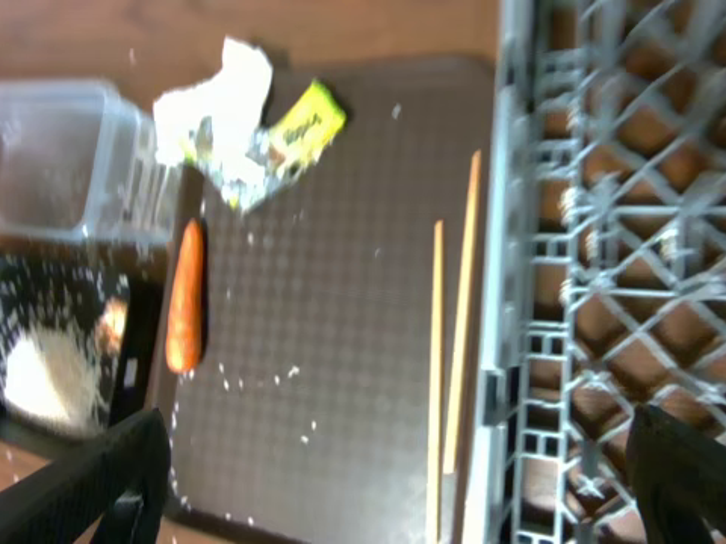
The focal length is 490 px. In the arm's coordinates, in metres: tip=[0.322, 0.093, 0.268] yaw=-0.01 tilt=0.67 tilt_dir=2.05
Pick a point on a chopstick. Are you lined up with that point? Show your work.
Chopstick: at (460, 340)
Where the gripper would land if lowered straight down: (537, 373)
Gap right in the image ≈ -0.055 m
Gap up in the image ≈ 0.022 m
Image right, in the arm's axes = (cos(yaw), sin(yaw)) = (cos(-0.01), sin(-0.01)) = (1.000, -0.010)
Image up, in the arm's axes = (-sin(yaw), cos(yaw)) = (0.010, 1.000)
Move = gap right × image right + gap up × image up = -0.055 × (1.000, -0.010) + 0.022 × (0.010, 1.000) = (-0.055, 0.023) m
Goal = tip + move = (0.322, 0.093) + (-0.055, 0.023) = (0.267, 0.116) m
Length of the move = √((-0.055)² + 0.023²) = 0.060 m
Lined up (within 0.02 m)? 0.060 ≥ 0.02, so no
